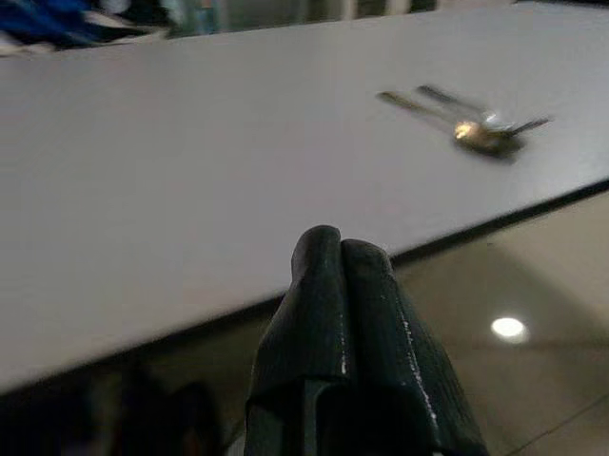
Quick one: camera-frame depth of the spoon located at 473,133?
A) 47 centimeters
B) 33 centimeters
B
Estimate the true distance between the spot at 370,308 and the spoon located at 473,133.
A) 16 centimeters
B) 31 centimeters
B
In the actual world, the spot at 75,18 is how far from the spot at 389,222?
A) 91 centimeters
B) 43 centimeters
A
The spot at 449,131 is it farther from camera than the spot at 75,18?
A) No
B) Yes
A
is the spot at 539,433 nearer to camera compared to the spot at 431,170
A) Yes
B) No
B
